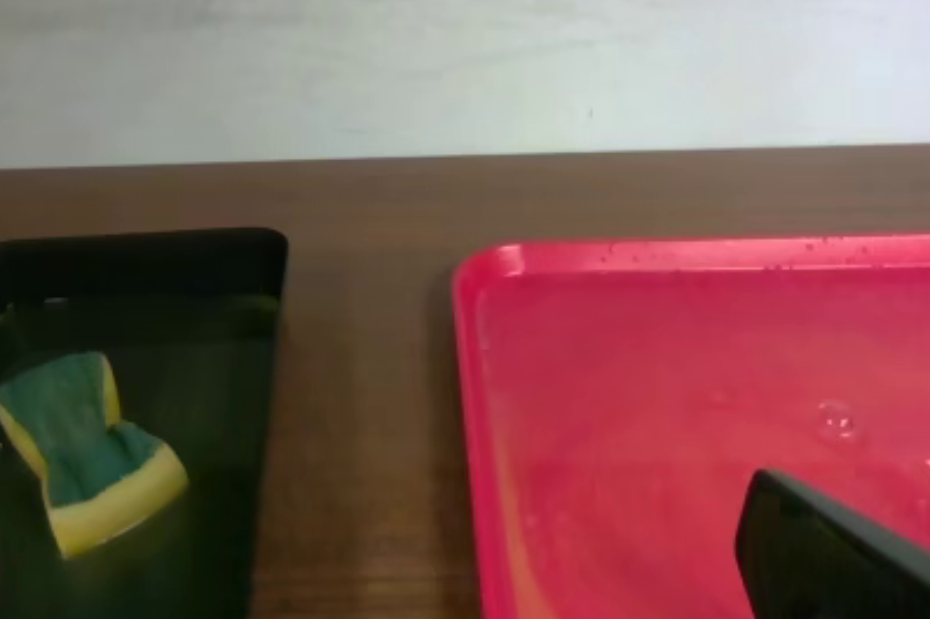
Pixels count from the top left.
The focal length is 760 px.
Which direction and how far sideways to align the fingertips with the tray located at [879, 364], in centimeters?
Right 24.9 cm
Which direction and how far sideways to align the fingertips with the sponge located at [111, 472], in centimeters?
Left 10.1 cm
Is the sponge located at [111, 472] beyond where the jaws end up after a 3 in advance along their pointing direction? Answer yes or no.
Yes
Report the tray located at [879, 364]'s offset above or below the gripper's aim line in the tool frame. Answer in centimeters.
Down 14.0 cm
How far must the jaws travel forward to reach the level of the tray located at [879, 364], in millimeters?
234 mm
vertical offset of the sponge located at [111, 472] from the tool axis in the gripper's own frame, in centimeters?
Down 13.9 cm
